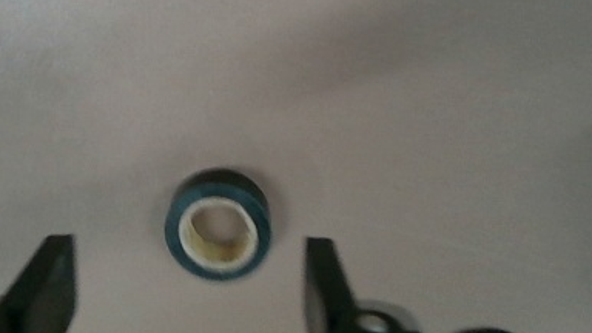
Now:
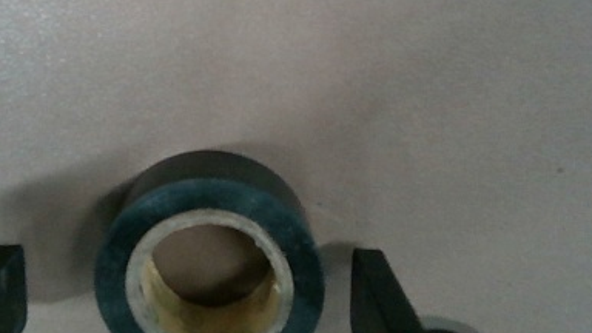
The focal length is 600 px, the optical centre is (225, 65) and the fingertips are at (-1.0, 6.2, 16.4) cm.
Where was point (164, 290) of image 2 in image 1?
[195, 234]
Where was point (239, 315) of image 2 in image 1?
[231, 247]
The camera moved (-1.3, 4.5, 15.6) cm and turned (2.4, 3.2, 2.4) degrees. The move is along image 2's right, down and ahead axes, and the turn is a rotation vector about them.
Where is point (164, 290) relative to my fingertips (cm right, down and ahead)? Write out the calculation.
Same point in image 1: (195, 234)
Lens distortion: small
Corrected for the turn = (195, 234) rotated by (-2.4, -3.2, -2.4) degrees = (168, 264)
Parallax in y = 264 - 290 = -26 px
Pixels from centre = 264 - 65 = 199 px
Depth = (focal length × move down - pixels from centre × move ahead) / parallax = (600 × 4.5 - 199 × 15.6) / (-26) = (2700 - 3104.4) / (-26) = -404.4 / (-26) = 15.6 cm
Right of the camera = (x - centre x) × depth / focal length = (164 - 225) × 15.6 / 600 = -1.6 cm
Down from the camera = (y - centre y) × depth / focal length = (290 - 65) × 15.6 / 600 = 5.8 cm
From the fingertips = (right, down, depth) - fingertips = (-1.6, 5.8, 15.6) - (-1.0, 6.2, 16.4) = (-0.6, -0.4, -0.8) cm
Would closing now pinch that exact spot? yes
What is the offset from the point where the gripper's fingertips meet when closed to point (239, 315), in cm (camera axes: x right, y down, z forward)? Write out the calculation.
Same point in image 1: (231, 247)
Lens distortion: small
Corrected for the turn = (231, 247) rotated by (-2.4, -3.2, -2.4) degrees = (206, 275)
Parallax in y = 275 - 315 = -40 px
Pixels from centre = 275 - 65 = 210 px
Depth = (focal length × move down - pixels from centre × move ahead) / parallax = (600 × 4.5 - 210 × 15.6) / (-40) = (2700 - 3276) / (-40) = -576 / (-40) = 14.4 cm
Right of the camera = (x - centre x) × depth / focal length = (239 - 225) × 14.4 / 600 = 0.3 cm
Down from the camera = (y - centre y) × depth / focal length = (315 - 65) × 14.4 / 600 = 6.0 cm
From the fingertips = (right, down, depth) - fingertips = (0.3, 6.0, 14.4) - (-1.0, 6.2, 16.4) = (1.3, -0.2, -2.0) cm
Would closing now pinch that exact spot? yes
